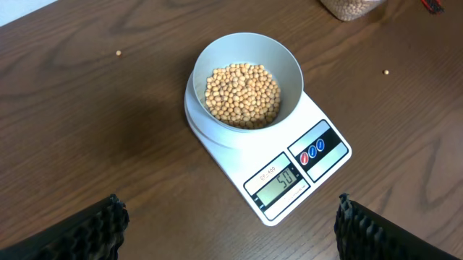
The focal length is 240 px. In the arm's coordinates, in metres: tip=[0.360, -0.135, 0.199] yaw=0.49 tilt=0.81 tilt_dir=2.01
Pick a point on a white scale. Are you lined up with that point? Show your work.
White scale: pixel (278, 162)
Where the gripper would land if lowered straight down: (222, 214)
Error right in the image: about 0.067 m
Error up in the image: about 0.062 m
Image right, in the arm's axes = (cos(yaw), sin(yaw)) = (cos(0.49), sin(0.49)) = (0.882, 0.471)
Image up, in the arm's axes = (-sin(yaw), cos(yaw)) = (-0.471, 0.882)
Move = error right * image right + error up * image up = 0.067 * (0.882, 0.471) + 0.062 * (-0.471, 0.882) = (0.030, 0.086) m
Target = tip + move = (0.360, -0.135) + (0.030, 0.086) = (0.390, -0.049) m
Distance to move = sqrt(0.030^2 + 0.086^2) = 0.091 m
Lined up (within 0.02 m)? 0.091 >= 0.02, so no
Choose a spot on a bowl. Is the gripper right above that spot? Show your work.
Bowl: pixel (249, 48)
Where the gripper would land if lowered straight down: (222, 214)
Error right in the image: about 0.026 m
Error up in the image: about 0.190 m
Image right, in the arm's axes = (cos(yaw), sin(yaw)) = (cos(0.49), sin(0.49)) = (0.882, 0.471)
Image up, in the arm's axes = (-sin(yaw), cos(yaw)) = (-0.471, 0.882)
Move = error right * image right + error up * image up = 0.026 * (0.882, 0.471) + 0.190 * (-0.471, 0.882) = (-0.067, 0.180) m
Target = tip + move = (0.360, -0.135) + (-0.067, 0.180) = (0.293, 0.045) m
Distance to move = sqrt((-0.067)^2 + 0.180^2) = 0.192 m
Lined up (within 0.02 m)? 0.192 >= 0.02, so no
